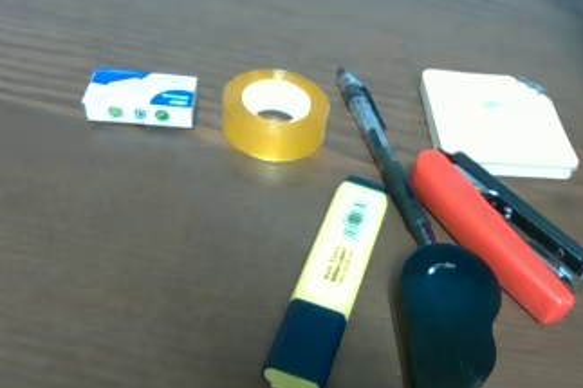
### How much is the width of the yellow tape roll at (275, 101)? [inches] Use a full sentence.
The yellow tape roll at (275, 101) is approximately 2 inches in width.

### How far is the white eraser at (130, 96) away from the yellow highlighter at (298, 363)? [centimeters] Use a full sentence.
As the crow flies, the white eraser at (130, 96) to the yellow highlighter at (298, 363) is 17 centimeters.

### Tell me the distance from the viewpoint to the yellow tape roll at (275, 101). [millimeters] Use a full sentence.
Relative to the camera, the yellow tape roll at (275, 101) sits at a depth of 311 millimeters.

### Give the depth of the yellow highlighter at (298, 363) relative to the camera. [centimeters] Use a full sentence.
The yellow highlighter at (298, 363) is at a depth of 22 centimeters.

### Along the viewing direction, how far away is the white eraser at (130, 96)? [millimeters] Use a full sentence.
Seen from the camera, the white eraser at (130, 96) lies at a depth of 293 millimeters.

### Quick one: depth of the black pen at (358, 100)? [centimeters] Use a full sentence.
The estimated depth of the black pen at (358, 100) from the camera is 33 centimeters.

